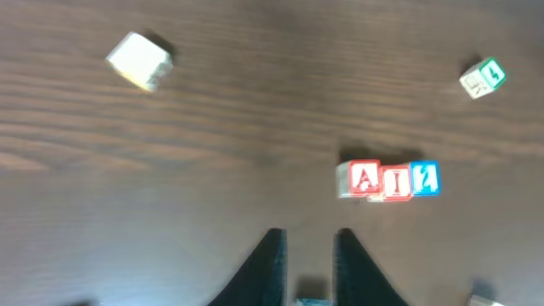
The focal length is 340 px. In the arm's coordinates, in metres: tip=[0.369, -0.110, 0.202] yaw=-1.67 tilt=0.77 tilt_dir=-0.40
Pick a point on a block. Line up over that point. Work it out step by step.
Block: at (138, 58)
Where the gripper would land: (235, 227)
Error right in the picture ≈ -0.088 m
Error up in the picture ≈ 0.128 m
Picture right, in the arm's axes = (cos(yaw), sin(yaw)) = (cos(-1.67), sin(-1.67)) = (-0.099, -0.995)
Picture up, in the arm's axes = (-sin(yaw), cos(yaw)) = (0.995, -0.099)
Move = error right × picture right + error up × picture up = -0.088 × (-0.099, -0.995) + 0.128 × (0.995, -0.099) = (0.136, 0.075) m
New position = tip + move = (0.369, -0.110) + (0.136, 0.075) = (0.505, -0.035) m
Length of the move = √(0.136² + 0.075²) = 0.155 m
Lined up before moving (within 0.02 m)? 0.155 ≥ 0.02, so no
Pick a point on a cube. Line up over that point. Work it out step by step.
Cube: at (425, 171)
Where the gripper would land: (235, 227)
Error right in the picture ≈ 0.167 m
Error up in the picture ≈ 0.052 m
Picture right, in the arm's axes = (cos(yaw), sin(yaw)) = (cos(-1.67), sin(-1.67)) = (-0.099, -0.995)
Picture up, in the arm's axes = (-sin(yaw), cos(yaw)) = (0.995, -0.099)
Move = error right × picture right + error up × picture up = 0.167 × (-0.099, -0.995) + 0.052 × (0.995, -0.099) = (0.035, -0.171) m
New position = tip + move = (0.369, -0.110) + (0.035, -0.171) = (0.404, -0.281) m
Length of the move = √(0.035² + (-0.171)²) = 0.175 m
Lined up before moving (within 0.02 m)? 0.175 ≥ 0.02, so no
